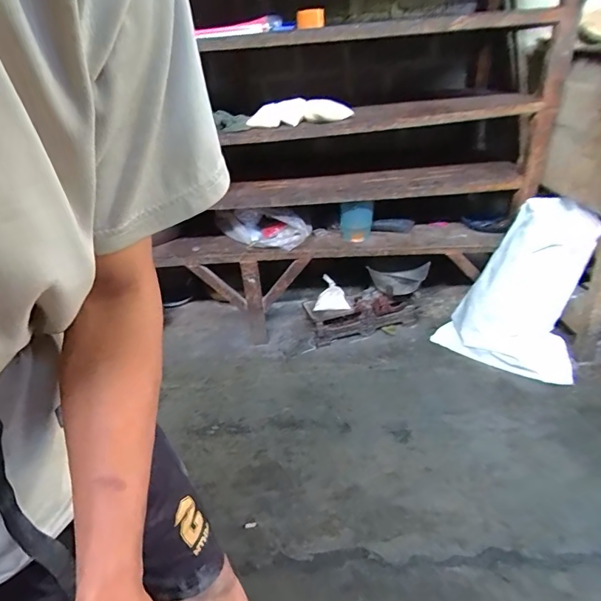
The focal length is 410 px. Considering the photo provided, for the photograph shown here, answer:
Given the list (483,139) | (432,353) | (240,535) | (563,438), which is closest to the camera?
(240,535)

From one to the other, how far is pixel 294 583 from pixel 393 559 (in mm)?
241

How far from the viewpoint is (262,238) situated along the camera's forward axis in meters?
1.699

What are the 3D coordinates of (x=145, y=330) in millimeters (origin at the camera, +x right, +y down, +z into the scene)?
(-112, 22, 296)

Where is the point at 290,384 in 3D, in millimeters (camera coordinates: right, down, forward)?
(-38, 330, 1589)

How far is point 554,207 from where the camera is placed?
1.579 meters

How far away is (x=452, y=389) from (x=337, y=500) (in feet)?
2.008

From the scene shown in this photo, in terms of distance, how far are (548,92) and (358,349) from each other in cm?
106.6

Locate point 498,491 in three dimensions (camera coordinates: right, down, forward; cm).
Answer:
(53.3, 51.8, 109.8)

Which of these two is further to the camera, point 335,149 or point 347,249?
point 335,149

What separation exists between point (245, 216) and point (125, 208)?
1.461 m

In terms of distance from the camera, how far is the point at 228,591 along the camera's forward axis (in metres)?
0.567

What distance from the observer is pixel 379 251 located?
1.600 metres

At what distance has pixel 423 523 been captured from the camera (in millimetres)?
1041

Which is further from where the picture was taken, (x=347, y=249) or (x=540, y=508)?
(x=347, y=249)

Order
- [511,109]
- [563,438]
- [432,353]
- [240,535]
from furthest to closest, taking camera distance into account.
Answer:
[432,353] > [511,109] > [563,438] > [240,535]

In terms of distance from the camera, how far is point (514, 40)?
1.656m

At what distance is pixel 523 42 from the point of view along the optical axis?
5.253 ft

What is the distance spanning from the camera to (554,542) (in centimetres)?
96.7

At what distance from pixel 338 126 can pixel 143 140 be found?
4.048 feet

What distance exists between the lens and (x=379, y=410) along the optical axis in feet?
4.695

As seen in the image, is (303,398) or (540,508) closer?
(540,508)

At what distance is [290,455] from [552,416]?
0.843 metres
